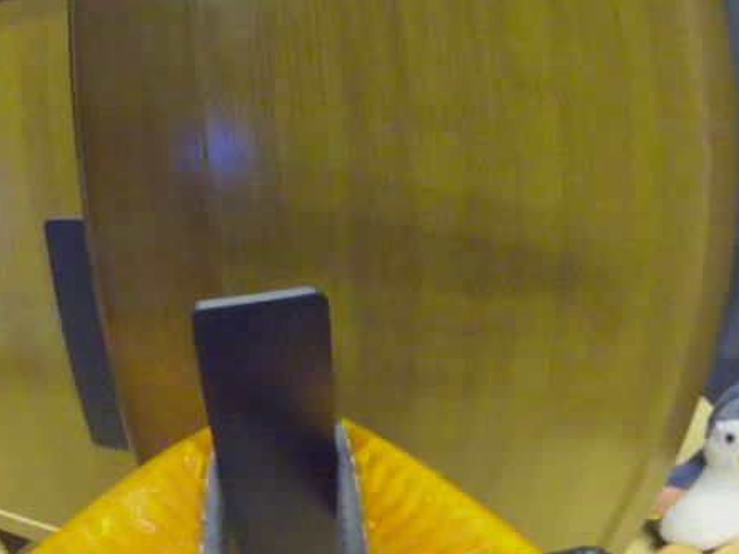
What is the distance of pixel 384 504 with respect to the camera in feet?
0.35

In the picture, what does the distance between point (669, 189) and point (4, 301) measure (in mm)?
368

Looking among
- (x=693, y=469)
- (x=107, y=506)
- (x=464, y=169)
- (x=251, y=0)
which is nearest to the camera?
(x=107, y=506)

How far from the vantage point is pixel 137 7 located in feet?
0.41

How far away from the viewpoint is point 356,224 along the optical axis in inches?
7.00

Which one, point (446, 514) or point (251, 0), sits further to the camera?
point (251, 0)

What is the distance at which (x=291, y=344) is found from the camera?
0.398 ft

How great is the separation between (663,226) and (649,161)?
3.4 cm

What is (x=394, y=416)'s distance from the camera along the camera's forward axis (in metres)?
0.21

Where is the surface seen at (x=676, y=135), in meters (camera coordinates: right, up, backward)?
(0.138, 0.064, -0.200)

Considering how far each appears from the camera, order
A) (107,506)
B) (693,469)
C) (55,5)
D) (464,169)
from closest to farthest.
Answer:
(107,506) < (464,169) < (55,5) < (693,469)

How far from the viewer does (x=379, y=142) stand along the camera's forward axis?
17.1cm

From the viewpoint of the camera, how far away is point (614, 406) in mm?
243

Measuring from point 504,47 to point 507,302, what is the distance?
107 mm

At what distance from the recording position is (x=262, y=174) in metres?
0.16

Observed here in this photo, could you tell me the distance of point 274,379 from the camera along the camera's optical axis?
4.76 inches

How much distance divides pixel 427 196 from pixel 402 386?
0.272 ft

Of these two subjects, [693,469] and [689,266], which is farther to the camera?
[693,469]

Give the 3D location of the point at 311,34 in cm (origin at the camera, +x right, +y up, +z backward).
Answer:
(-1.6, 8.7, -15.3)

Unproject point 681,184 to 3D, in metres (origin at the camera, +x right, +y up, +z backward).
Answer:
(0.142, 0.042, -0.208)

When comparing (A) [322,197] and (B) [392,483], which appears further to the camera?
(A) [322,197]

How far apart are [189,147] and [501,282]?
0.12 metres

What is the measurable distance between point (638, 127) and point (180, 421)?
21.2cm
